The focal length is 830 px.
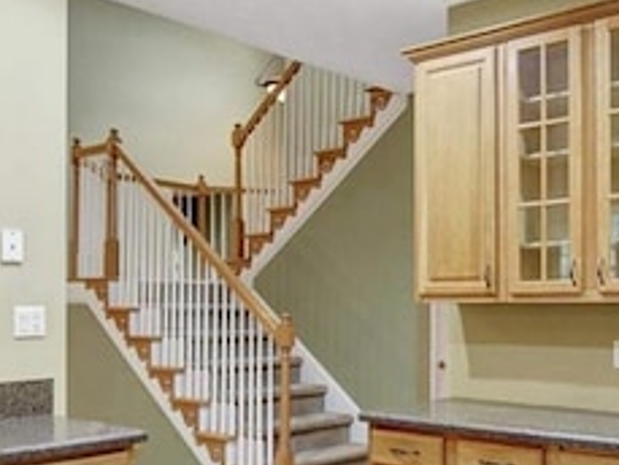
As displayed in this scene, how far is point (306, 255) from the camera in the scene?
6.66 metres

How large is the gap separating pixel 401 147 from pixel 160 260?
1.86m

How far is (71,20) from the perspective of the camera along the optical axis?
7000 mm

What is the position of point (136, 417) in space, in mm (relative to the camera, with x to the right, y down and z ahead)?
(-1099, 1223, 5545)

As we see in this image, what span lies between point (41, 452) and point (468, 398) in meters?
1.90

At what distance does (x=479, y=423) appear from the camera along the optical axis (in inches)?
116

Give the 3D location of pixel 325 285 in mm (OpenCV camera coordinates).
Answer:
(155, 421, 6477)

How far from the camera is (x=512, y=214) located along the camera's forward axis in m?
3.27

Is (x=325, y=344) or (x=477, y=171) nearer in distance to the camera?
(x=477, y=171)

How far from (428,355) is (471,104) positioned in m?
2.66

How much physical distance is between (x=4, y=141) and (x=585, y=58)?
2.18m

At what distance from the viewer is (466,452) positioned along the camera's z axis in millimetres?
2928

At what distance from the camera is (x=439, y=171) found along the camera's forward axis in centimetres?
351

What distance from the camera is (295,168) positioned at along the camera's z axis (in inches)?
267

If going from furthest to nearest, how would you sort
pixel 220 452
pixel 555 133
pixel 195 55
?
1. pixel 195 55
2. pixel 220 452
3. pixel 555 133

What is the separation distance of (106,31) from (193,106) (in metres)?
0.98

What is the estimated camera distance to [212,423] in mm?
5158

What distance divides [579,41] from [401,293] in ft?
10.1

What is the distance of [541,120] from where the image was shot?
126 inches

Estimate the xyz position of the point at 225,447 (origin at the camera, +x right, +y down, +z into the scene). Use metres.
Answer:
(-0.48, 1.29, 4.99)

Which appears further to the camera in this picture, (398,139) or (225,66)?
(225,66)

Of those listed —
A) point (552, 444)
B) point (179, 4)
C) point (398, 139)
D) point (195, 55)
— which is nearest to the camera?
point (552, 444)

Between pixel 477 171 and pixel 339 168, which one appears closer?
pixel 477 171
